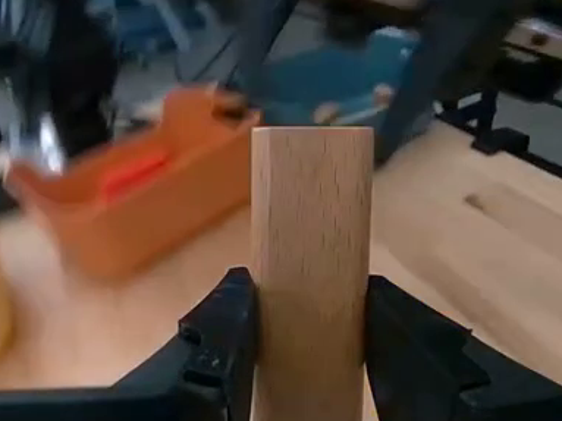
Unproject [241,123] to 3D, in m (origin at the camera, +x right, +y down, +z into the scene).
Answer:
(-0.039, -0.084, 0.466)

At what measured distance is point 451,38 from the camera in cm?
15.6

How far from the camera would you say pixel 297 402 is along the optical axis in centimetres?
9.2

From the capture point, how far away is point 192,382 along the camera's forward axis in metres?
0.06

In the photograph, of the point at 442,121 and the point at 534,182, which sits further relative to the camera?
the point at 442,121

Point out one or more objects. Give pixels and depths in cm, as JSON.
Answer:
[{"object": "tan block", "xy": [311, 316], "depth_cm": 9.1}]

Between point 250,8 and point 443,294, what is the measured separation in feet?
0.83

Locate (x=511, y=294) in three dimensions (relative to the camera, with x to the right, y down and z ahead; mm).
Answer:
(159, 58, 329)

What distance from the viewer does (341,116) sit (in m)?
0.57

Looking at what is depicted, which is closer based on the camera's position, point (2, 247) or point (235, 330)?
point (235, 330)

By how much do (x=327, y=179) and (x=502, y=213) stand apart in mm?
358

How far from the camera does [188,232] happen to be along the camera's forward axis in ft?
1.35

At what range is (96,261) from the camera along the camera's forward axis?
366 millimetres

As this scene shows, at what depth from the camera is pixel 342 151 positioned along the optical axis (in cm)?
8.8

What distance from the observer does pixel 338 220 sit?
0.09m

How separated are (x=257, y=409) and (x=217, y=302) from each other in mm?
24

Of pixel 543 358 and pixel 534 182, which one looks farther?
pixel 534 182

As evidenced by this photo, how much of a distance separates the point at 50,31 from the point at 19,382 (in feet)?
0.97
